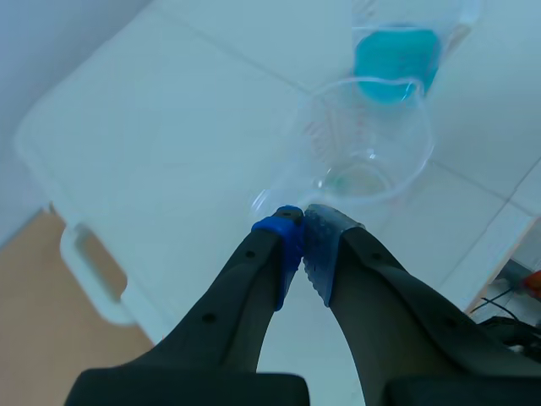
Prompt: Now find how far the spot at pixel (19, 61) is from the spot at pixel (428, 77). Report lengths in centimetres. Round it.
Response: About 62 cm.

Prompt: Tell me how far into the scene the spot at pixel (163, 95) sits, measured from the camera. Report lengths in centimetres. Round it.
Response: Approximately 41 cm.

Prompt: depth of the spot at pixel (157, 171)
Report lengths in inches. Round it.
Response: 14 in or so.

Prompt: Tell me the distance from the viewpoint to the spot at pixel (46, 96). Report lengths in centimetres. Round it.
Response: The spot at pixel (46, 96) sits about 47 cm away.

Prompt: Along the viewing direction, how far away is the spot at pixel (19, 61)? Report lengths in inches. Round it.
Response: I'd estimate 21 in.

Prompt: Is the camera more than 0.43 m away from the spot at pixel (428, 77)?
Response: Nope.

